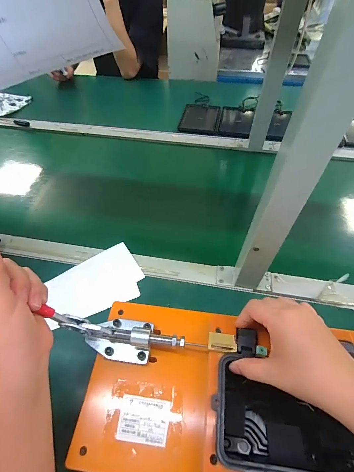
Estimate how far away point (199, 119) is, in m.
0.816
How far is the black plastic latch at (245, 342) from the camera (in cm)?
30.1
